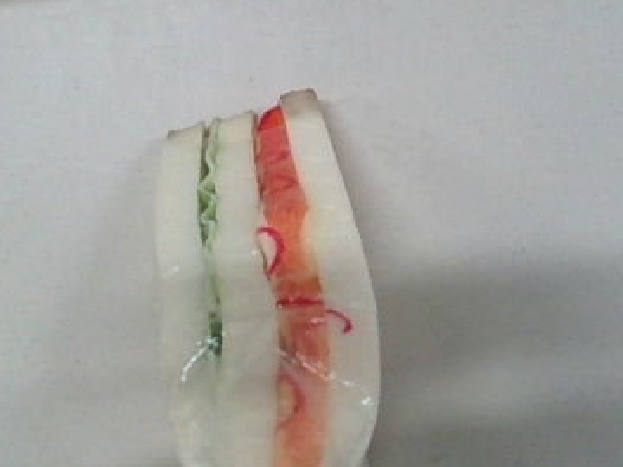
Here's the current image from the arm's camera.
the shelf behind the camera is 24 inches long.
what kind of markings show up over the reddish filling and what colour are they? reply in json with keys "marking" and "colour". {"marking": "thin curved lines", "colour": "red"}
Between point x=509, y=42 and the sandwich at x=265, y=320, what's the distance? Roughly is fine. about 5 in
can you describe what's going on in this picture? a clear-wrapped sandwich with layers of white bread sits on a plain light grey surface. one filling is green and leafy and the other is red-orange. there's a soft shadow on the right side and nothing else around.
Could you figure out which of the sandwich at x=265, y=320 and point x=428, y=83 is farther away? point x=428, y=83
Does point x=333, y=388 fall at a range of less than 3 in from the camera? no
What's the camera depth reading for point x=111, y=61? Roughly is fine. about 8 in
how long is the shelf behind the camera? 24 inches
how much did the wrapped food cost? can't tell from the photo
